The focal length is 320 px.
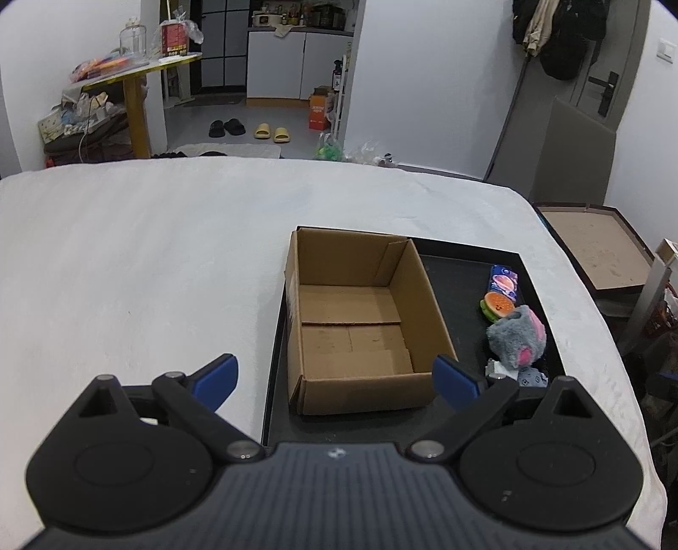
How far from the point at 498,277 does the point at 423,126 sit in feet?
4.067

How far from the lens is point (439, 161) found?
154.2 cm

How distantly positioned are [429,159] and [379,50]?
2.083ft

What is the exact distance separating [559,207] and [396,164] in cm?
98.4

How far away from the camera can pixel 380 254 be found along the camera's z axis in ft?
1.219

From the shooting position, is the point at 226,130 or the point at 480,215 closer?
the point at 480,215

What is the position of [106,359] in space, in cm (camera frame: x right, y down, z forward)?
(-27.4, 9.7, 29.8)

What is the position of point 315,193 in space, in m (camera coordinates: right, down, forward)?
(-0.038, -0.163, 0.594)

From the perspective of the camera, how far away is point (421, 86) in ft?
4.090

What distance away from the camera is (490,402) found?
2.92 inches

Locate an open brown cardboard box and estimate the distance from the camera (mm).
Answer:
(356, 322), 370 mm

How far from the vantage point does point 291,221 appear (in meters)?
0.524

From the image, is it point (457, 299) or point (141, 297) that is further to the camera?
point (457, 299)

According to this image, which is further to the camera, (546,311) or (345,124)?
(345,124)

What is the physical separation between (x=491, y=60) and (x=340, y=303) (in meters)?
1.489

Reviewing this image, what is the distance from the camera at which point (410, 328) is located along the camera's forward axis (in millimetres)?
348

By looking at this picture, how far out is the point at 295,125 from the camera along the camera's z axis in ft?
6.339

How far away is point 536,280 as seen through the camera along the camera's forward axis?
18.95 inches
